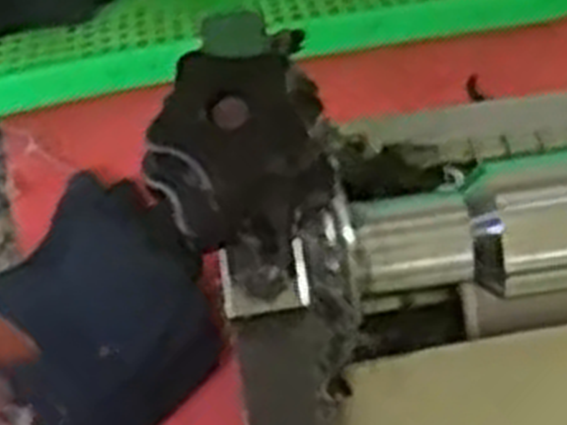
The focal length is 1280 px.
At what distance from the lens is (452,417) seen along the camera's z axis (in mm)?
415

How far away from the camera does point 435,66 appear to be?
24.86 inches

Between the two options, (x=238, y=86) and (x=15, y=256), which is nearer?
(x=238, y=86)

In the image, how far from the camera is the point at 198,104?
0.293 meters

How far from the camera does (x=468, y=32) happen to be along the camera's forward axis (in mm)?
631

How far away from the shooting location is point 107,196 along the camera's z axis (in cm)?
63.1

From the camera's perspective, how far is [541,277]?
390mm

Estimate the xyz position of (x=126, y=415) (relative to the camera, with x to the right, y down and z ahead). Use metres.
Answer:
(-0.072, 0.093, 0.600)

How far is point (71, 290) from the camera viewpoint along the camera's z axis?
0.610 metres

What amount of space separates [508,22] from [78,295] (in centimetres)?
24.8

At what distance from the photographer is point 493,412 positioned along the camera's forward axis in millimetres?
414

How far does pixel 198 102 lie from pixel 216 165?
0.015 metres

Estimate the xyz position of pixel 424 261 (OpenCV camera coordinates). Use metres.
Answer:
(0.043, 0.015, 0.392)

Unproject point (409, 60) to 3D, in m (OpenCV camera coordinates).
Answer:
(0.063, -0.076, 0.630)

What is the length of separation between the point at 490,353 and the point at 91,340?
0.249 metres

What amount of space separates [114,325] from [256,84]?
1.084 ft

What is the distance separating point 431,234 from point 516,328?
51 millimetres

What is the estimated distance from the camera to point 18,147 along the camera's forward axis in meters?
0.643

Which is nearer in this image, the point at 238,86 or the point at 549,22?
the point at 238,86

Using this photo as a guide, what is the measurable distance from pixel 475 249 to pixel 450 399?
0.055 metres
